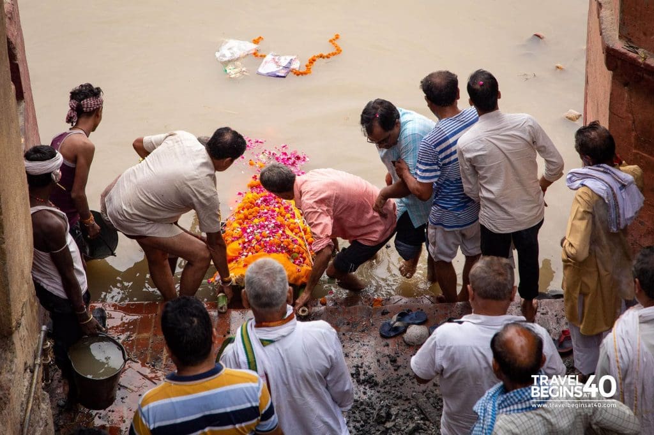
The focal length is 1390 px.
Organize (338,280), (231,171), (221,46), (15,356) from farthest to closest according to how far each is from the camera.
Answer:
1. (221,46)
2. (231,171)
3. (338,280)
4. (15,356)

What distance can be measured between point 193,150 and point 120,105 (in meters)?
7.94

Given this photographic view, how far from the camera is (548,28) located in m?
19.7

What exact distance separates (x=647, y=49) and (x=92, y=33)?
40.8ft

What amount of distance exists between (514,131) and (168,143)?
9.00ft

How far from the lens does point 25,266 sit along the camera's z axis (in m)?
7.47

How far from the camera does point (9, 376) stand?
6609mm

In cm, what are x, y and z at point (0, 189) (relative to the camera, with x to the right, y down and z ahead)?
(-147, -12, 623)

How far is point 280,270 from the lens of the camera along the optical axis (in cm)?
641

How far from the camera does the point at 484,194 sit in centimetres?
940

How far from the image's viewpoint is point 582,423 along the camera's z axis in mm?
5418

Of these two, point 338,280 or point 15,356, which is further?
point 338,280

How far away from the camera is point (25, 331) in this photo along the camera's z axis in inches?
292

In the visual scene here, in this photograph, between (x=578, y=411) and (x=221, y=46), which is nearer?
(x=578, y=411)

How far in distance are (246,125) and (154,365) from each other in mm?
7499

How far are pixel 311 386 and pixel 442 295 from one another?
198 inches

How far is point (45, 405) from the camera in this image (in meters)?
7.69

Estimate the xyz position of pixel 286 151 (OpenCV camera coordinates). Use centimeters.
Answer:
(-47, -77, 1606)

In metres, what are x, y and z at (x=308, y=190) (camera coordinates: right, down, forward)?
(-0.14, -0.21, 10.49)

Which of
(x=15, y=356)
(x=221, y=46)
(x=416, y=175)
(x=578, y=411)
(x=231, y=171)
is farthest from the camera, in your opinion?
(x=221, y=46)

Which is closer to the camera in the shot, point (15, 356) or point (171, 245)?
point (15, 356)

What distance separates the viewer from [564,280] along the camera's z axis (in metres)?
8.90

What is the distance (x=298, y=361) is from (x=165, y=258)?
4878 millimetres
